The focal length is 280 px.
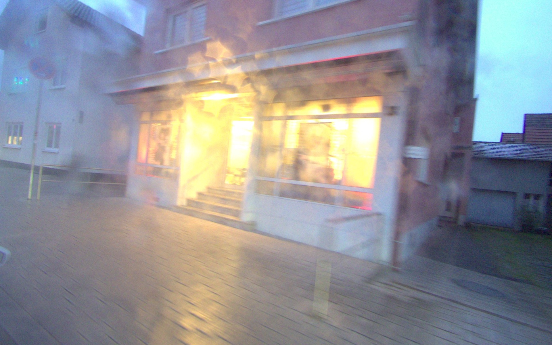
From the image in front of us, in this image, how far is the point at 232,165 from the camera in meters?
8.64

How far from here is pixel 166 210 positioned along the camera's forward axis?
7.95 m

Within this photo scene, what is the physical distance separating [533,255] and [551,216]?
822 centimetres

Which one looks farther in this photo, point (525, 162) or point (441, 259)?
point (525, 162)

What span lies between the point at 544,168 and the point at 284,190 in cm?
1728

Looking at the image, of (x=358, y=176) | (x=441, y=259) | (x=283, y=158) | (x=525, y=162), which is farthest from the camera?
(x=525, y=162)

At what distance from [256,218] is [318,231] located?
1592 mm

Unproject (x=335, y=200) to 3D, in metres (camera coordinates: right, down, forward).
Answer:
(1.15, 0.39, 5.58)

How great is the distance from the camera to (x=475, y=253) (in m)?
8.82

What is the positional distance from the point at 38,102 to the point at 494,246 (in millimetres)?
20800

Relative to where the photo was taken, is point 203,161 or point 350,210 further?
point 203,161

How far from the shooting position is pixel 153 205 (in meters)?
8.54

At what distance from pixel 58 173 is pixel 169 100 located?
870 cm

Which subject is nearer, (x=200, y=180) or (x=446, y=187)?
(x=200, y=180)

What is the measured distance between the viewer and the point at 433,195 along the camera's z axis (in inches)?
399

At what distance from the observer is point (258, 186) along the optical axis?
21.7 feet

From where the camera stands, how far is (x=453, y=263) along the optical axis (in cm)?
722

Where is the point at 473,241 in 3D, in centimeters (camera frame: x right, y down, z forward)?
(760, 230, 1102)

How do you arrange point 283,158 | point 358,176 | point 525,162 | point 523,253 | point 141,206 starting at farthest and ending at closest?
1. point 525,162
2. point 523,253
3. point 141,206
4. point 283,158
5. point 358,176

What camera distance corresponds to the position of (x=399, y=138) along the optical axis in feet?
16.2

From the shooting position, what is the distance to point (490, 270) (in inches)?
279

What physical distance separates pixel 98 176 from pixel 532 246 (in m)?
18.6

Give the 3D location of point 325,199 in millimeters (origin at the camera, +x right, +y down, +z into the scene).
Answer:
(965, 369, 5724)
